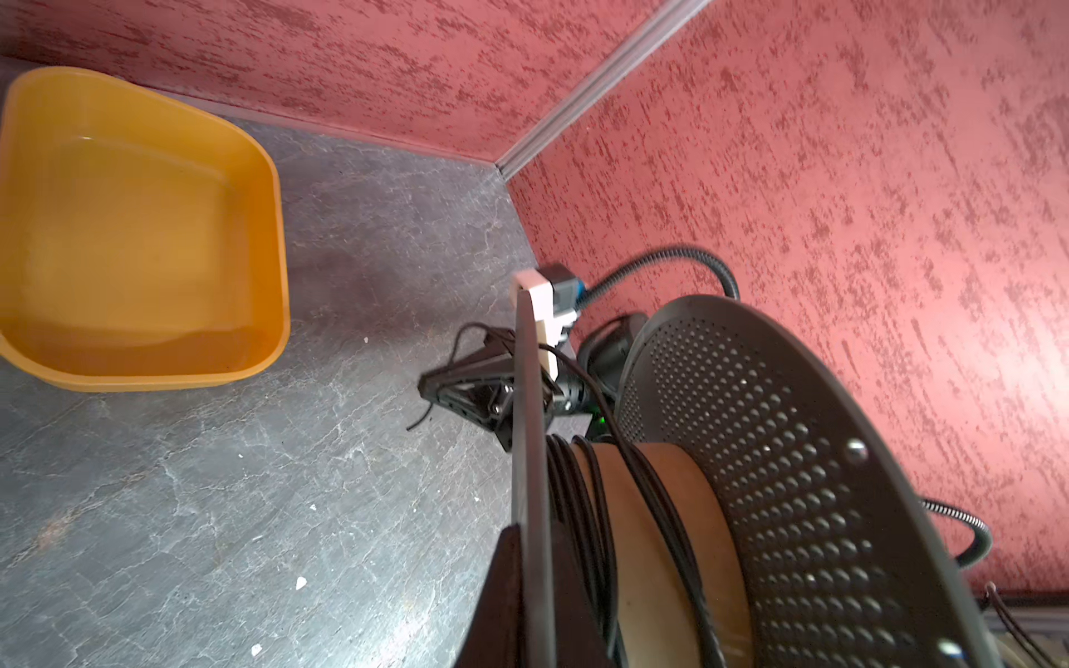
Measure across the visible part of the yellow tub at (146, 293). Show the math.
Actual span: about 24.8 cm
Opposite edges: (144, 89), (144, 389)
Apparent span = 389 - 89 = 300 px
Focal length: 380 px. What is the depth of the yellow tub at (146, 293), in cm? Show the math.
Depth = focal length * actual span / apparent span = 380 * 24.8 / 300 = 31.4 cm
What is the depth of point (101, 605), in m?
0.259
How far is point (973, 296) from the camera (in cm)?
53.0
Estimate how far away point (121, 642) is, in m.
0.261
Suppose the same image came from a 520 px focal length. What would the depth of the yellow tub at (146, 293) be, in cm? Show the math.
Depth = focal length * actual span / apparent span = 520 * 24.8 / 300 = 43.0 cm
